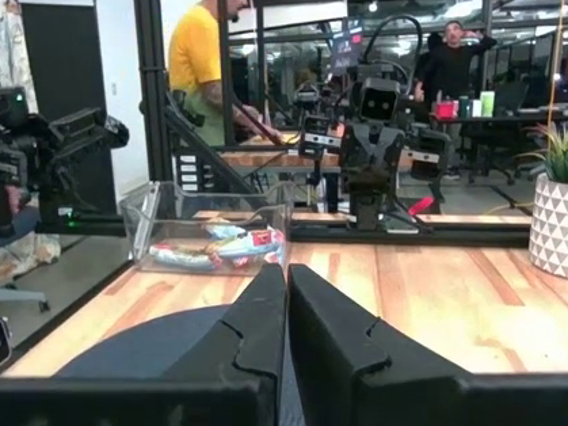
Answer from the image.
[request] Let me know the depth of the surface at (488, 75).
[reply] Around 454.5 centimetres
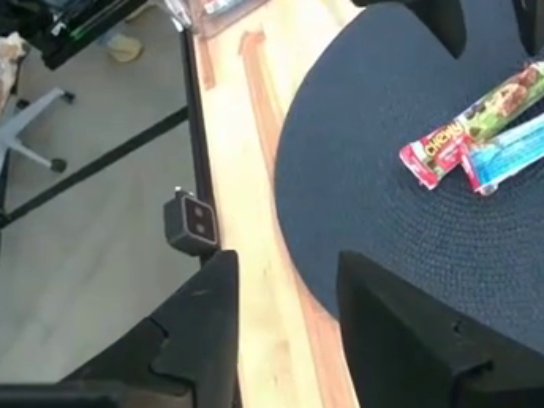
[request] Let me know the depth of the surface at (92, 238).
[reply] Around 191.9 centimetres
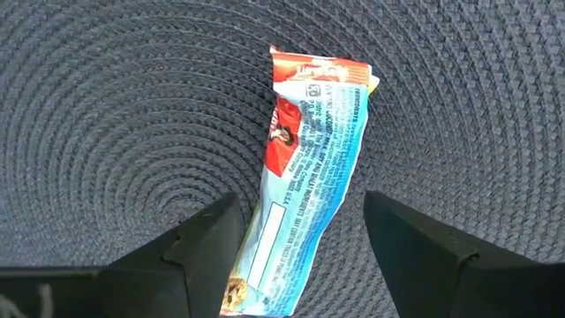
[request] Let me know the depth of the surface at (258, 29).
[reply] Around 11.3 centimetres
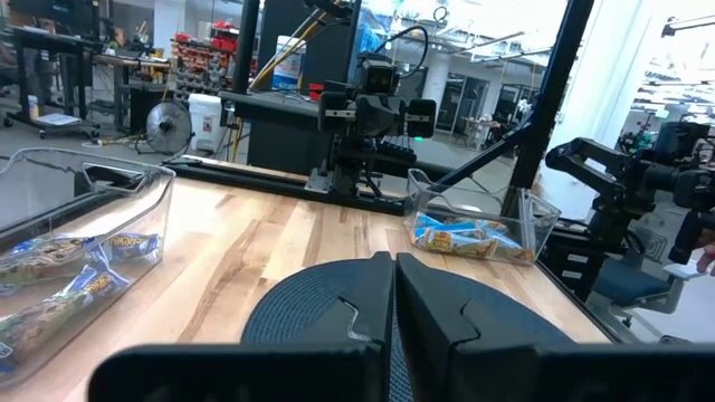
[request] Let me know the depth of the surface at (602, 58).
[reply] Around 360.7 centimetres
